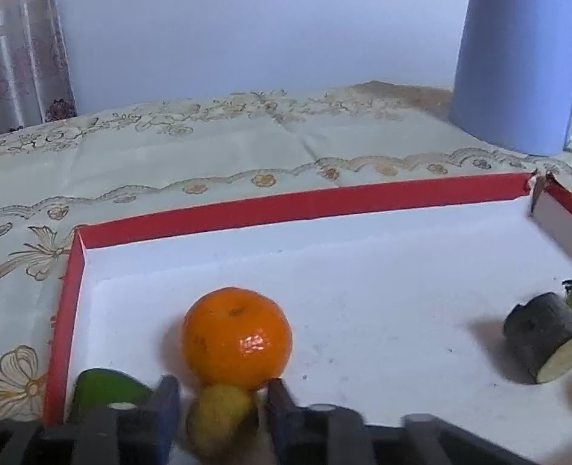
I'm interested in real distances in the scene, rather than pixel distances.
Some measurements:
<question>Between point (60,375) and point (340,352), how far is it? Use a full sentence.</question>
<answer>From point (340,352) to point (60,375) it is 118 millimetres.</answer>
<question>So how far is point (153,347) from point (95,174)? Use a full sentence.</question>
<answer>Taking depth into account, point (153,347) and point (95,174) are 215 millimetres apart.</answer>
<question>Is point (95,174) more remote from the camera than point (153,347)? Yes or no?</question>
<answer>yes</answer>
